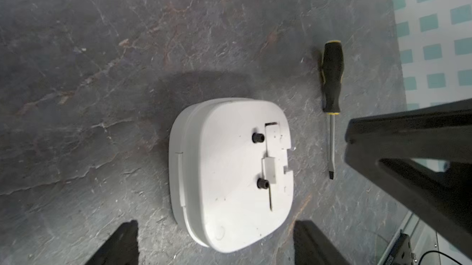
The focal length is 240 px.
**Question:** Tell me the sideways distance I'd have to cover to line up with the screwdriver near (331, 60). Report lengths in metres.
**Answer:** Right 0.139 m

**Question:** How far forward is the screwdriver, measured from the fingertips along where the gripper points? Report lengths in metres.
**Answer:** Roughly 0.208 m

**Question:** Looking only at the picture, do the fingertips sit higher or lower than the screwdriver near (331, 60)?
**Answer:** Lower

